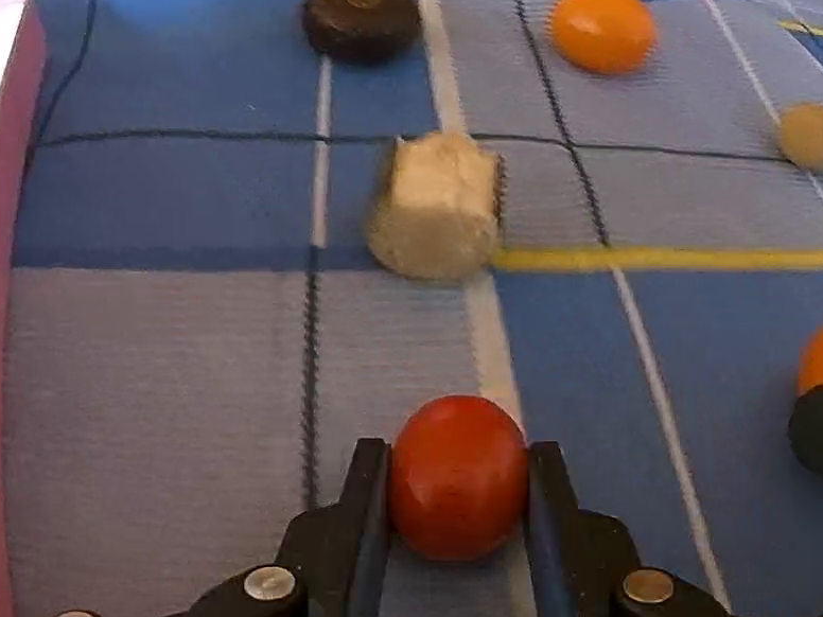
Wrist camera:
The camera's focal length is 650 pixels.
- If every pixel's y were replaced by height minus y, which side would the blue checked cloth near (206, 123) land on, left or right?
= left
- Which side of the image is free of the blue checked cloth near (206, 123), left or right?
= right
